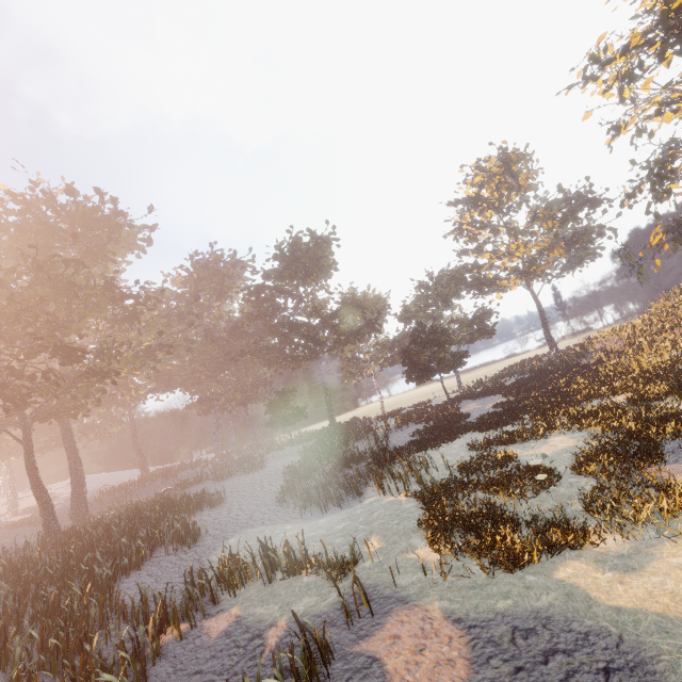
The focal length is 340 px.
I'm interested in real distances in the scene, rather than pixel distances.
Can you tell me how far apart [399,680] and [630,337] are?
38.3m

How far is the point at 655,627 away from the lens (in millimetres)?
5785

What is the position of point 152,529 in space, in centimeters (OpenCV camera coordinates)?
(-1107, 1107, 2008)

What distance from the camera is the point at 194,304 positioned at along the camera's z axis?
41812 millimetres

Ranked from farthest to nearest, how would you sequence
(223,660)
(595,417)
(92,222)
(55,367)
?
1. (55,367)
2. (92,222)
3. (595,417)
4. (223,660)

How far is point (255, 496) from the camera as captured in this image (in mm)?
26188

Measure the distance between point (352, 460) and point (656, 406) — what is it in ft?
57.7

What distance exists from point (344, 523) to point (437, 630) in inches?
309

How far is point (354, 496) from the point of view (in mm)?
18422

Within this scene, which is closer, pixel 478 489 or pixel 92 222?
pixel 478 489

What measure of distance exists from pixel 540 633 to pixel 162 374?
57.2m

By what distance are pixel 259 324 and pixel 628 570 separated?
189 feet

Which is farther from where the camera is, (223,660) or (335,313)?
(335,313)

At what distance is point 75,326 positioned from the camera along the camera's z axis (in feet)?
84.5

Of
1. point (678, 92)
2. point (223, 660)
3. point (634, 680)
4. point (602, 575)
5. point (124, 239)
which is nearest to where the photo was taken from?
point (634, 680)

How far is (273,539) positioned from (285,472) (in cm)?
1360

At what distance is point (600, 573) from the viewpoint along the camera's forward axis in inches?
289

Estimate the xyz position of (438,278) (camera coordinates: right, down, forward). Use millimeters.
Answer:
(16531, -10569, 57812)

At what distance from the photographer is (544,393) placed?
25812 mm

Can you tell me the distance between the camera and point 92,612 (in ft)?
36.0

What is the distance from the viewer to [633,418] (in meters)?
14.7

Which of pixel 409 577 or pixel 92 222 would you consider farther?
pixel 92 222

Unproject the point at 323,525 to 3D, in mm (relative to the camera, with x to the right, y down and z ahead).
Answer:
(-803, 8442, 15570)
